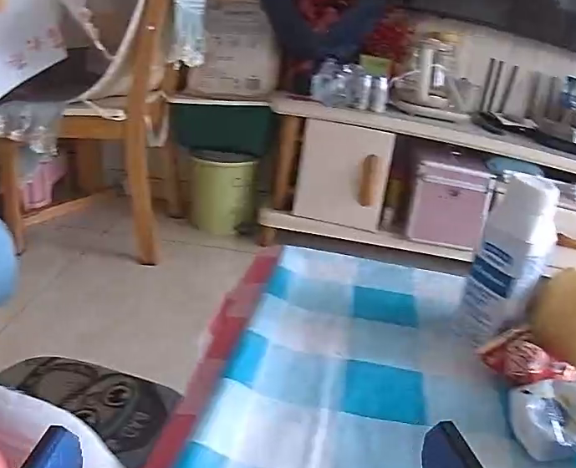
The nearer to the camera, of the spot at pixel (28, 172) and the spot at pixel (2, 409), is the spot at pixel (2, 409).
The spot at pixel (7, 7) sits 999 mm from the camera.
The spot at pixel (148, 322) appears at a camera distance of 1145 mm.
